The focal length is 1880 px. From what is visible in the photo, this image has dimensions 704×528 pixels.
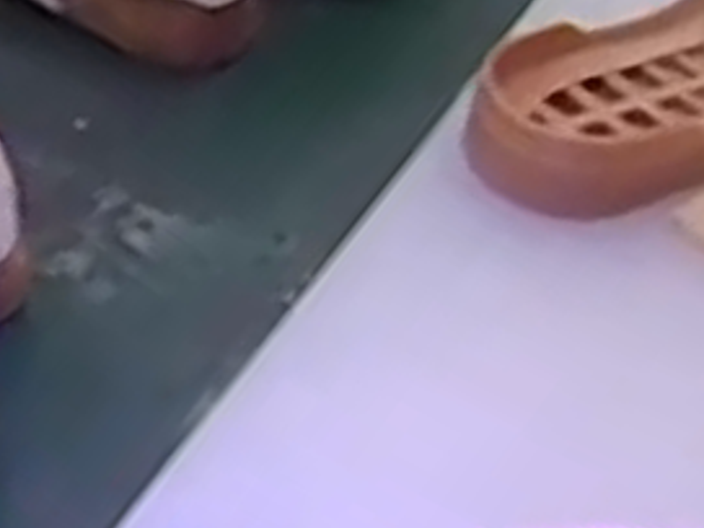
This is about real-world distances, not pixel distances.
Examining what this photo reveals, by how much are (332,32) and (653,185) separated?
23.8 cm

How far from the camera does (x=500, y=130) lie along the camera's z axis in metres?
0.681

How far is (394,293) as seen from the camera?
658 mm

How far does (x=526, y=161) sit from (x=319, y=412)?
12.1 cm

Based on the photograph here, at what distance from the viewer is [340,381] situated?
2.113 ft

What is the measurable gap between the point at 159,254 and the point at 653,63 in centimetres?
21.0

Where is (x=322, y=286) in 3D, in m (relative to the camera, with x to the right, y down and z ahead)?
(-0.010, 0.008, 0.655)

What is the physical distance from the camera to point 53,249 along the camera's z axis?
0.738 metres

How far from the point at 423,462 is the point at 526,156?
11.6cm

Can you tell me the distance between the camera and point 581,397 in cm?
66.8

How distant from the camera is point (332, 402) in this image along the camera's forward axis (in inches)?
25.27

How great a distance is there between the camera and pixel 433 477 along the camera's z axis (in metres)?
0.658

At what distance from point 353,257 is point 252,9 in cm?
21.9

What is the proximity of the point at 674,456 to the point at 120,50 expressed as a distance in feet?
1.044

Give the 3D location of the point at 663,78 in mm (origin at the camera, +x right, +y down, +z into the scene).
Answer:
(122, -73, 744)

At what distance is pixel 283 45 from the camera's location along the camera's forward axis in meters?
0.858

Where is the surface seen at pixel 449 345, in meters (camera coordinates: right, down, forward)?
(0.033, 0.028, 0.660)

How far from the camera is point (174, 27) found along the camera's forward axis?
0.823m
